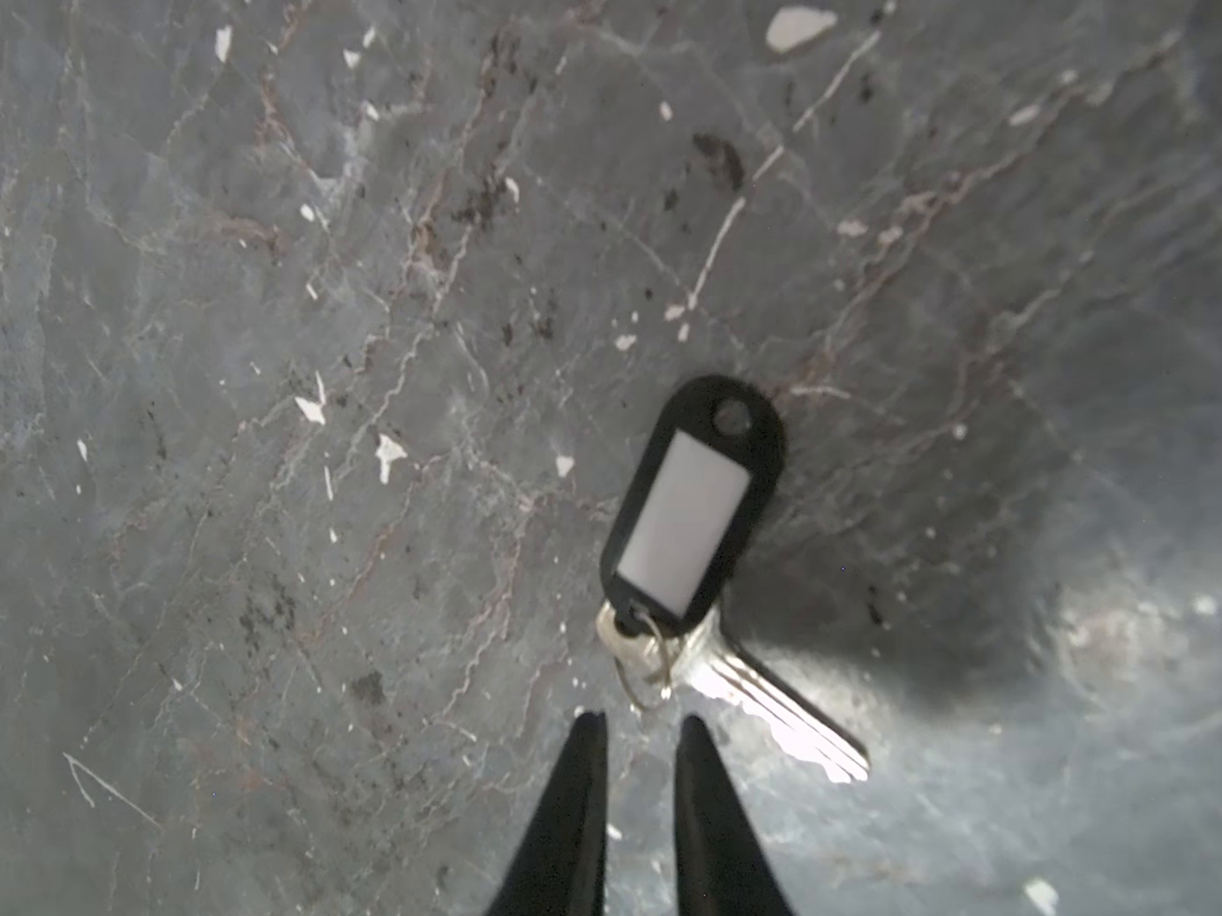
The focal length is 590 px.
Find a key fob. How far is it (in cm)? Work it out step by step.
Position in the image: (708, 469)
Opposite edges: (638, 635), (745, 384)
Size in pixels = sqrt((745 - 638)^2 + (635 - 384)^2) = 273 px
Actual size ≈ 4.7 cm
Distance from the camera = focal length * actual size / size in pixels = 590 * 4.7 / 273 = 10.2 cm
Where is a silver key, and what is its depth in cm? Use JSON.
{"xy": [697, 660], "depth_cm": 11.2}
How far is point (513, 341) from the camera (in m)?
0.113
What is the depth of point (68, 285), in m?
0.169
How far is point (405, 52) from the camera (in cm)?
10.9
